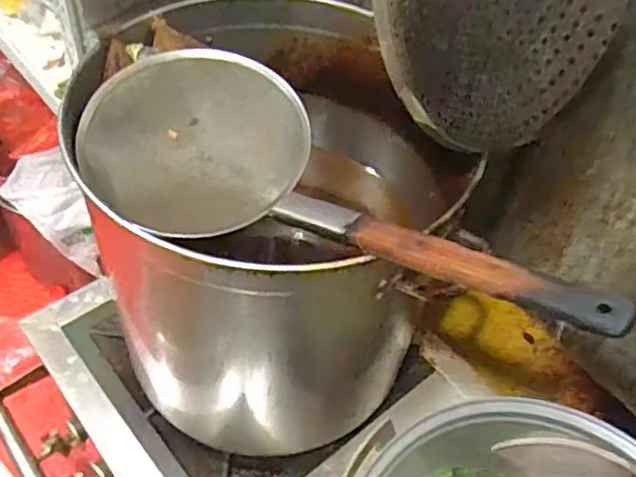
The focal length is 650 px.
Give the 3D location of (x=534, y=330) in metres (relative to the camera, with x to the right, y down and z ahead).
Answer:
(0.353, 0.149, 1.046)

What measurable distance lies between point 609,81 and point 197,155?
504mm

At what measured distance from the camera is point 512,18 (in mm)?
650

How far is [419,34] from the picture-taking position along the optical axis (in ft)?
2.645

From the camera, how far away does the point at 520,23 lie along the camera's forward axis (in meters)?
0.641

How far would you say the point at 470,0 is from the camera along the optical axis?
27.72 inches

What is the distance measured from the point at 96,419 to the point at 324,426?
387mm

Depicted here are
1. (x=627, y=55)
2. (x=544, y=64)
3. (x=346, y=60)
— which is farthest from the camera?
(x=346, y=60)

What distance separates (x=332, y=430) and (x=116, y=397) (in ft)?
1.212

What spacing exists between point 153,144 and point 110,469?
57.5cm

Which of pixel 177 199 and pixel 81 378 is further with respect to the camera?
pixel 81 378

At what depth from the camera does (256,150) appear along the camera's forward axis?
81.3 centimetres

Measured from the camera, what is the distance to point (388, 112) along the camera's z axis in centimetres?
95.6

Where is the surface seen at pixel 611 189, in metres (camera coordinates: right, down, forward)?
(0.378, -0.064, 0.825)

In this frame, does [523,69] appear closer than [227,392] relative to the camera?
Yes

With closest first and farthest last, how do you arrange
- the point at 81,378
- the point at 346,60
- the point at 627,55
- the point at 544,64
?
the point at 544,64 → the point at 627,55 → the point at 346,60 → the point at 81,378

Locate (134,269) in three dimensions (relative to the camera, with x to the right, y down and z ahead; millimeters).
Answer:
(-229, 38, 807)

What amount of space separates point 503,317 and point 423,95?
0.443 m

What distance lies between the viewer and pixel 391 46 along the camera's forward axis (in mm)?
865

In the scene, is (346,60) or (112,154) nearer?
(112,154)

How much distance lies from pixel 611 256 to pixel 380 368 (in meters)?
0.364

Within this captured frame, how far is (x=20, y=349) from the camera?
4.828 feet

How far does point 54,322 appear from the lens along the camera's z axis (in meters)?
1.123
